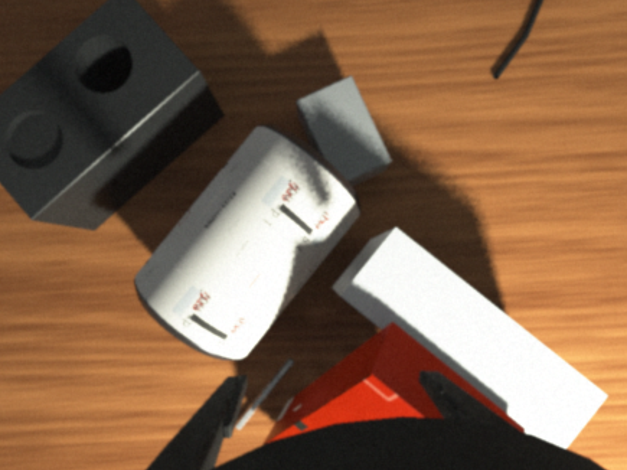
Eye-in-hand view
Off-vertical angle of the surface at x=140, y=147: 0°
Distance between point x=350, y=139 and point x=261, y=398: 17.2 cm
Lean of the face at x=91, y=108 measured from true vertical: 90°
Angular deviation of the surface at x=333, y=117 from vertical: 90°
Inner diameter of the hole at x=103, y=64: 3.1 cm
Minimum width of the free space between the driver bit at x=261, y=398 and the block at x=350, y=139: 11.1 cm
